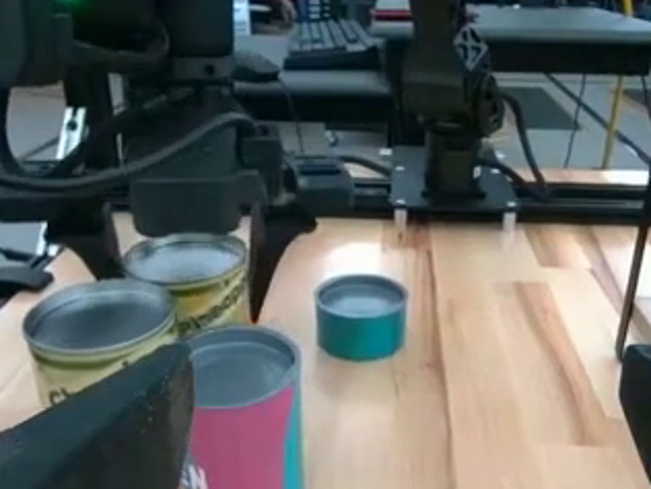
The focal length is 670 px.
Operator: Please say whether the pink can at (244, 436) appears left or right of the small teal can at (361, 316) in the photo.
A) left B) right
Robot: A
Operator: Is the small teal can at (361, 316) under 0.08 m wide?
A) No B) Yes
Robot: B
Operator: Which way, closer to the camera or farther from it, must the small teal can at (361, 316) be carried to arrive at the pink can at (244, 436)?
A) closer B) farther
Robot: A
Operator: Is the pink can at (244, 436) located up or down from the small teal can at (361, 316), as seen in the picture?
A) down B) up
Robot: A
